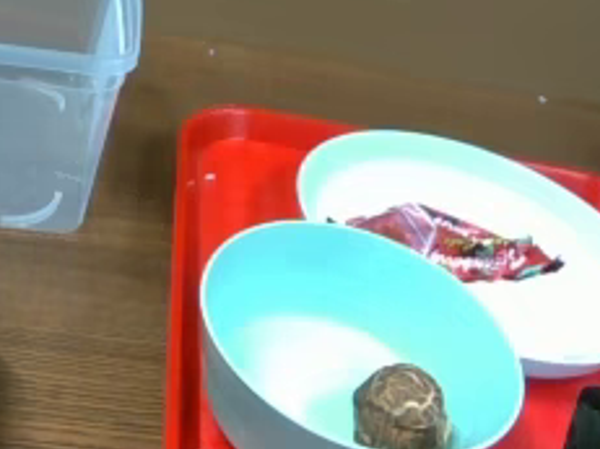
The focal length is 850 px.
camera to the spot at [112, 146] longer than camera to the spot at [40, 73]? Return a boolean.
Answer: True
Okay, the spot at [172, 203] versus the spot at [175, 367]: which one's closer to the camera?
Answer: The spot at [175, 367].
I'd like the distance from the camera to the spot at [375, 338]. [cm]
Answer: 38.2 cm.
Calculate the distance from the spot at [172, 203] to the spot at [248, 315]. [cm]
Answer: 9.2 cm.
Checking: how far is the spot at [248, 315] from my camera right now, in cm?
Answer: 36.6 cm.
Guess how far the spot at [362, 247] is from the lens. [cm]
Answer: 37.8 cm.
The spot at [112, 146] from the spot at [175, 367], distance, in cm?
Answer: 17.2 cm.
